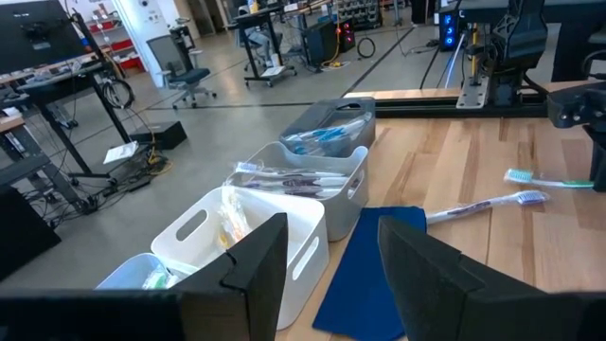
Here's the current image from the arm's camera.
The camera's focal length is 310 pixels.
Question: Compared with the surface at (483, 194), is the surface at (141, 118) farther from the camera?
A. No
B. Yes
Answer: B

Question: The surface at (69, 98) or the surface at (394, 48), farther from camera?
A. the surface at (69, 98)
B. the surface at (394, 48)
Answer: B

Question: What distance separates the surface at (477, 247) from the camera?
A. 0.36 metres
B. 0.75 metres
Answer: A

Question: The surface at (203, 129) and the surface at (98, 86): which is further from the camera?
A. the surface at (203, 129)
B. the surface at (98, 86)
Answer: A

